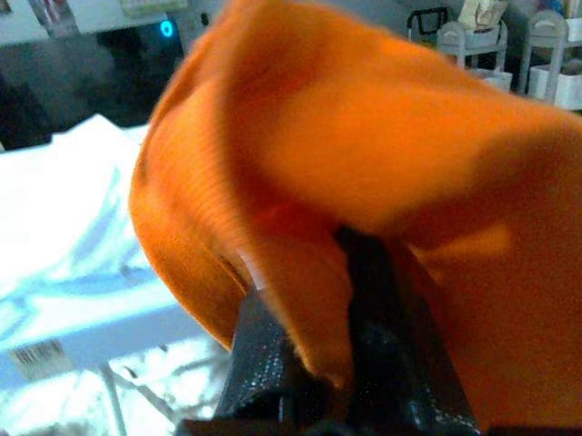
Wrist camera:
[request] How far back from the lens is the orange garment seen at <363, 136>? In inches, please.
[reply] 2.5in
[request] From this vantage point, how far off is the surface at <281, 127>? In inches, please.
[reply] 2.5in
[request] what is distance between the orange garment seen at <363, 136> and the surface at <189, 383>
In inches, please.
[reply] 48.3in
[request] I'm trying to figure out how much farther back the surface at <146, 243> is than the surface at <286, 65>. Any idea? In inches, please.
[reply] 0.8in
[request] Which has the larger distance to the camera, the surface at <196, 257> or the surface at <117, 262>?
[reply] The surface at <117, 262>
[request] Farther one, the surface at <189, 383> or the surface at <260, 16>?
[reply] The surface at <189, 383>
